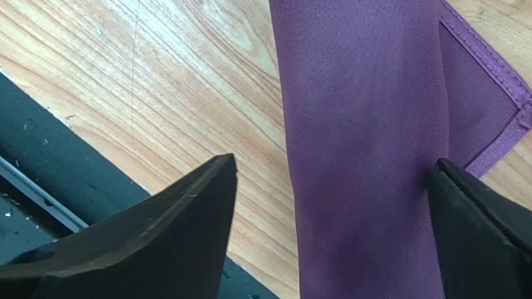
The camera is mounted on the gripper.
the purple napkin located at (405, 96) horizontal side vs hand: Right
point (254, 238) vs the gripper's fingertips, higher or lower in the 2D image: Lower
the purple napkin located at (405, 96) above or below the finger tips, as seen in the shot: Above
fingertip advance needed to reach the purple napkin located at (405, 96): 1.0 in
